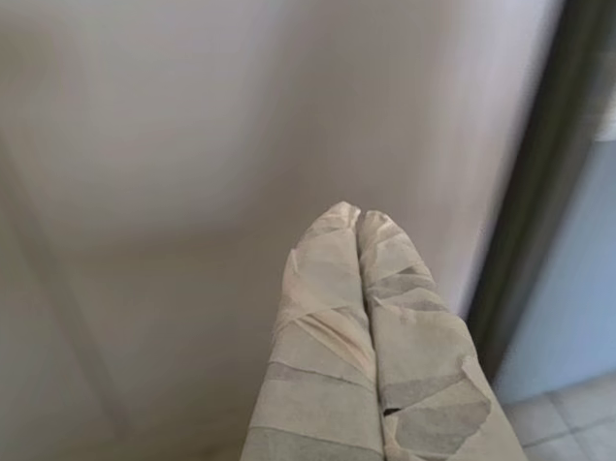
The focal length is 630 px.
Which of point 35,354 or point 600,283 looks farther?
point 600,283

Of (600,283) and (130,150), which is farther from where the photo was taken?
(600,283)

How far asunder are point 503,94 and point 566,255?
22.6cm

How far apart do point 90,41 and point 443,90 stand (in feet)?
1.066

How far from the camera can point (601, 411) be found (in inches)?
41.69

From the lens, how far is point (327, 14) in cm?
51.5

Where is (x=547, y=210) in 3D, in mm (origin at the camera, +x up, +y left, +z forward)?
(22, -268, 724)

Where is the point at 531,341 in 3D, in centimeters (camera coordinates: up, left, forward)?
(-15.7, -31.2, 89.5)

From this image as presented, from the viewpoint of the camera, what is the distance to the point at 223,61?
0.511 m

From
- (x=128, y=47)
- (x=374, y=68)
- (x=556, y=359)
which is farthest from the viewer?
(x=556, y=359)

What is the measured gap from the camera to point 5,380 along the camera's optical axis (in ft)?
2.263

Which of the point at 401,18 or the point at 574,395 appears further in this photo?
the point at 574,395

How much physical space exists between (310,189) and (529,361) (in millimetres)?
499

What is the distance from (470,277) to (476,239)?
0.089 metres

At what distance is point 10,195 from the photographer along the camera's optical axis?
0.528m

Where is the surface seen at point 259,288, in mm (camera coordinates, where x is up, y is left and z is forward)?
(-66, 58, 732)

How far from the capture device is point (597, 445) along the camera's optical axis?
1018 millimetres

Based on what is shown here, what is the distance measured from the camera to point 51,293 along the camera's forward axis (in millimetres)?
622

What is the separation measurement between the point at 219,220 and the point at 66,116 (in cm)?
18.6

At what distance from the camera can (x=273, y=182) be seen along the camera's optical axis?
2.044 ft

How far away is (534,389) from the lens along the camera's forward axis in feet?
3.390

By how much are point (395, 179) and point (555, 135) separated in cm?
17.3

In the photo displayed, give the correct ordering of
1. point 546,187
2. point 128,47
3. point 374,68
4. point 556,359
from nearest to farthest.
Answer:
1. point 128,47
2. point 374,68
3. point 546,187
4. point 556,359
